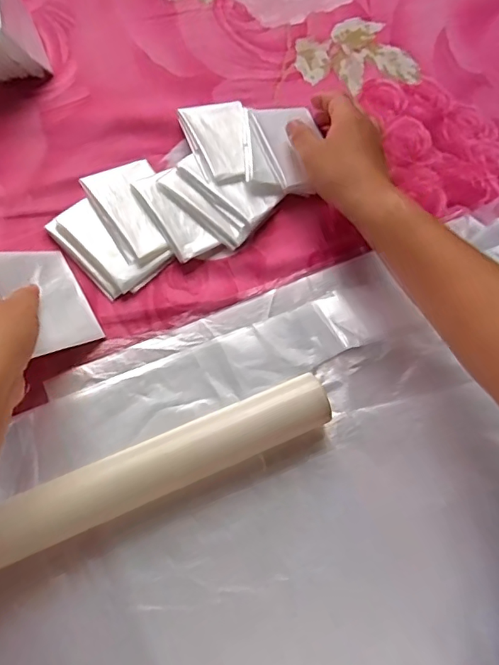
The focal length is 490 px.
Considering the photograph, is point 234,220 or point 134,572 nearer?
point 134,572

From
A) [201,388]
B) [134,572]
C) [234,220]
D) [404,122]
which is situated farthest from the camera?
[404,122]

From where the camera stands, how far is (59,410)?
36.3 cm

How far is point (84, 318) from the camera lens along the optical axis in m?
0.382

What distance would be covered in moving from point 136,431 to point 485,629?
282 mm

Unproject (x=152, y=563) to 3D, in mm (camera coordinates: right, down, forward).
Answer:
(-67, 160, 338)

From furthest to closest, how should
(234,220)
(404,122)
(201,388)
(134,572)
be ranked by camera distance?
(404,122), (234,220), (201,388), (134,572)

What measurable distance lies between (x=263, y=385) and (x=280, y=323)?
0.174ft

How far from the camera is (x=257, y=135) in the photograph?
436 mm

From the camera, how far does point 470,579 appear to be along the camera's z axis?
360mm

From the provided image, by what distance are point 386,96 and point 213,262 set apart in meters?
0.247

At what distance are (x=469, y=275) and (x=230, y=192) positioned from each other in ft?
0.662

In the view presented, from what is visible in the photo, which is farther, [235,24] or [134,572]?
[235,24]

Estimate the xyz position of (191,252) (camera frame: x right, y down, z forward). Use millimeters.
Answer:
(-48, -66, 405)

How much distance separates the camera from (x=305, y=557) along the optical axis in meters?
0.355

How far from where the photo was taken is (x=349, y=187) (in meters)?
0.376

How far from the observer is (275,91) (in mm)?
477

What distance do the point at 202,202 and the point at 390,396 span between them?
0.724 ft

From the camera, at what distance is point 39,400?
36.7cm

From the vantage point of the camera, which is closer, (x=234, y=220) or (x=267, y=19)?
(x=234, y=220)

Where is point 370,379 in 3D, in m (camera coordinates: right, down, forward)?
(0.095, 0.037, 0.392)

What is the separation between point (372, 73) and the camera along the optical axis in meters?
0.498

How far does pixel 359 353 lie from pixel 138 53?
355 mm
